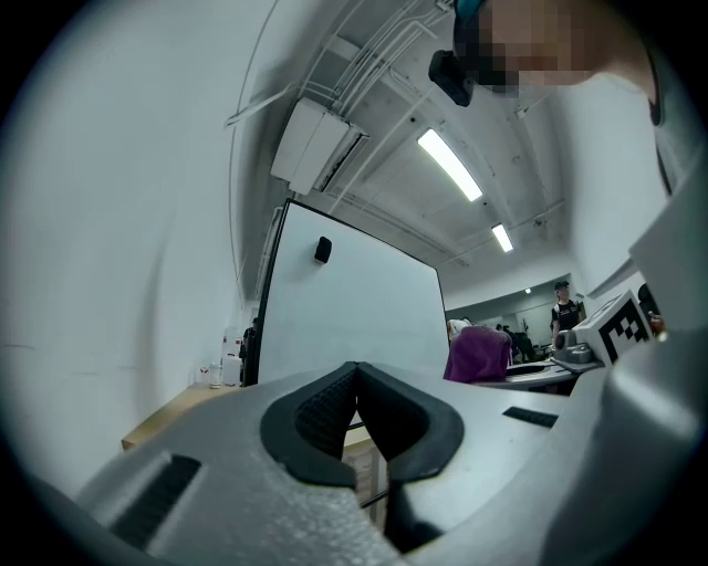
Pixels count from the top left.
> Depth of the surface at (x=490, y=244) from the viewer?
377 centimetres.
> Give me the range from the camera to the surface at (x=464, y=222).
302 centimetres.
> Of the surface at (x=384, y=196) and the surface at (x=278, y=185), which lies nearer to the camera?
The surface at (x=278, y=185).
> Would the surface at (x=233, y=295) be more than 200 centimetres from the camera in this shot?
Yes.
